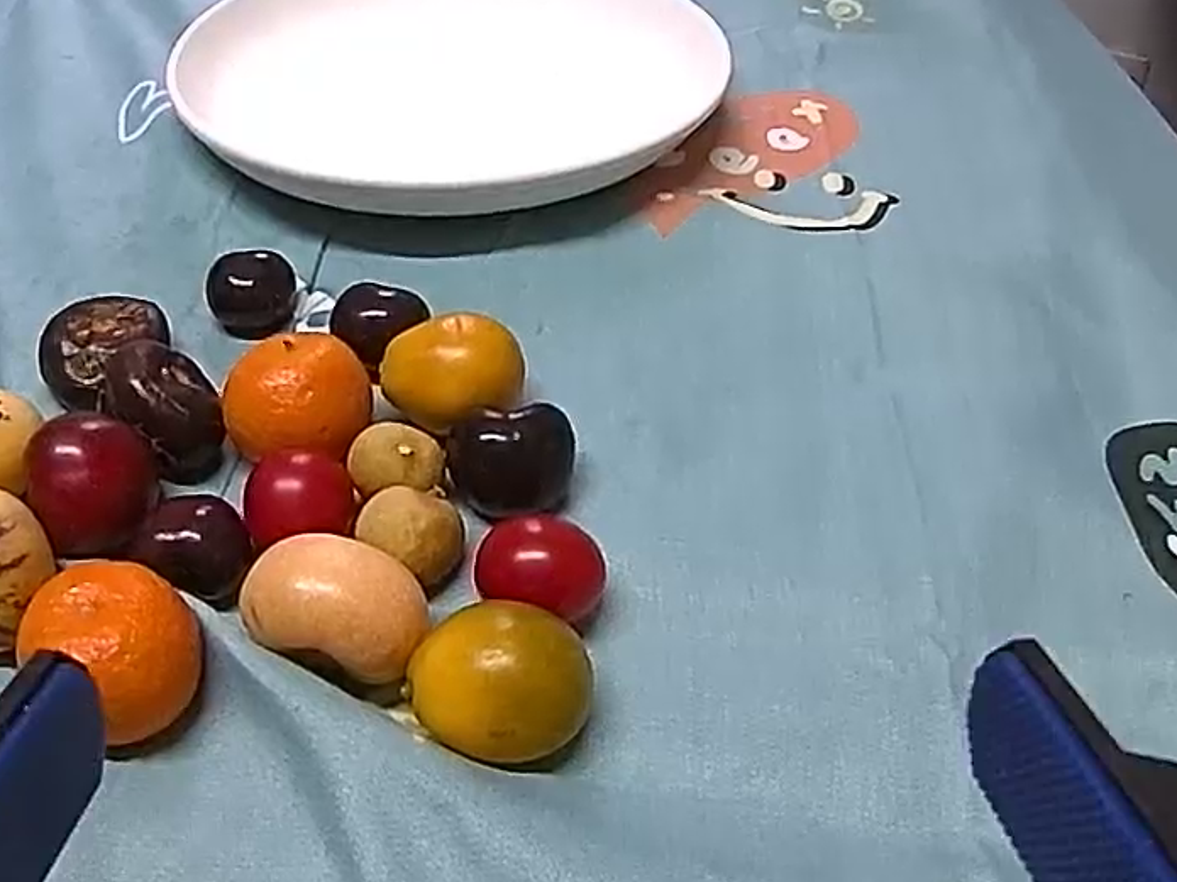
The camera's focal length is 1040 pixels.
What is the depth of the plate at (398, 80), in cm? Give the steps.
Actual size ≈ 25.0 cm
Edges: (166, 81), (727, 81)
Apparent size = 727 − 166 = 561 px
Depth = focal length × actual size / apparent size = 1040 × 25.0 / 561 = 46.3 cm
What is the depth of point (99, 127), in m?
0.464
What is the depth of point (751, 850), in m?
0.213
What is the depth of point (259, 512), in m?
0.272
